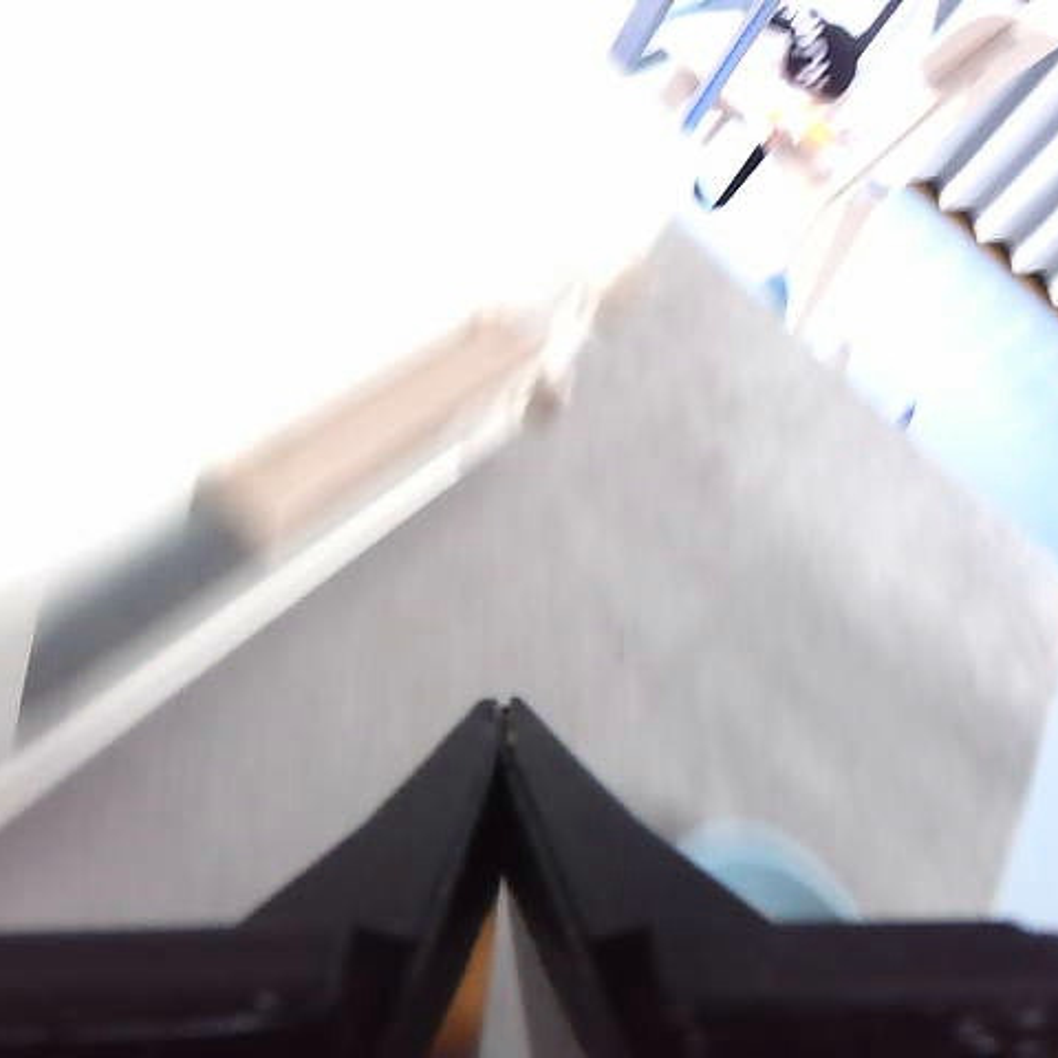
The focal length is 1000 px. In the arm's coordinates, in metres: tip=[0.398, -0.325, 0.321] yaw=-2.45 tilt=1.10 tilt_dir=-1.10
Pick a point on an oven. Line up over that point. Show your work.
Oven: at (45, 441)
Spot straight below the gripper: (295, 1000)
Offset right in the image ≈ -0.078 m
Offset up in the image ≈ 0.113 m
Image right, in the arm's axes = (cos(yaw), sin(yaw)) = (cos(-2.45), sin(-2.45)) = (-0.770, -0.638)
Image up, in the arm's axes = (-sin(yaw), cos(yaw)) = (0.638, -0.770)
Move = offset right × image right + offset up × image up = -0.078 × (-0.770, -0.638) + 0.113 × (0.638, -0.770) = (0.132, -0.037) m
Target = tip + move = (0.398, -0.325) + (0.132, -0.037) = (0.530, -0.362) m
Length of the move = √(0.132² + (-0.037)²) = 0.137 m
Lined up already (within 0.02 m)? 0.137 ≥ 0.02, so no
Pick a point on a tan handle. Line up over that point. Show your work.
Tan handle: at (362, 430)
Spot straight below the gripper: (295, 1000)
Offset right in the image ≈ -0.001 m
Offset up in the image ≈ 0.159 m
Image right, in the arm's axes = (cos(yaw), sin(yaw)) = (cos(-2.45), sin(-2.45)) = (-0.770, -0.638)
Image up, in the arm's axes = (-sin(yaw), cos(yaw)) = (0.638, -0.770)
Move = offset right × image right + offset up × image up = -0.001 × (-0.770, -0.638) + 0.159 × (0.638, -0.770) = (0.102, -0.122) m
Target = tip + move = (0.398, -0.325) + (0.102, -0.122) = (0.500, -0.447) m
Length of the move = √(0.102² + (-0.122)²) = 0.159 m
Lined up already (within 0.02 m)? 0.159 ≥ 0.02, so no
